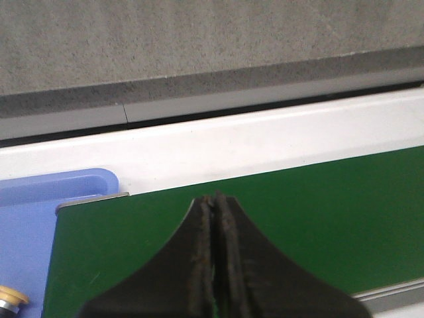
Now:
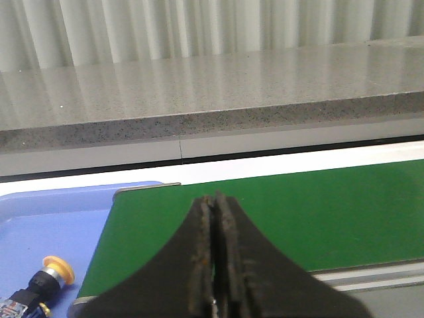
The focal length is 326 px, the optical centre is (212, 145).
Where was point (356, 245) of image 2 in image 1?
hidden
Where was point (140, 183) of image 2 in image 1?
[83, 173]
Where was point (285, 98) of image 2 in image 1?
[239, 56]
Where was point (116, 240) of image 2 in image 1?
[67, 281]
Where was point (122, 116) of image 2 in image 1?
[50, 85]
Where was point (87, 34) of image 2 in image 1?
out of view
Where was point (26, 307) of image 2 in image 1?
out of view
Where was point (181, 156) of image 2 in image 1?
[127, 119]
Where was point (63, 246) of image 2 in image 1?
[11, 252]
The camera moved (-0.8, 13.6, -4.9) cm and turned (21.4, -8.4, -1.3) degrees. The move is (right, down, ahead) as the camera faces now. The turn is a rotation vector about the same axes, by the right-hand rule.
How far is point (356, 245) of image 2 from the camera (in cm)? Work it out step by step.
Same point in image 1: hidden, so can't triangulate
Estimated depth ≈ 26.9 cm
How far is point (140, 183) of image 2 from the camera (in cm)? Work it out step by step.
Same point in image 1: (83, 173)
Lens distortion: small
Without the rotation = (83, 173) rotated by (-21.4, 8.4, 1.3) degrees = (124, 299)
Parallax in y = 299 - 183 = 116 px
Pixels from centre = 299 - 145 = 154 px
Depth = (focal length · move down - pixels from centre · move ahead) / parallax = (326 · 13.6 - 154 · (-4.9)) / 116 = (4433.6 - (-754.6)) / 116 = 5188.2 / 116 = 44.7 cm
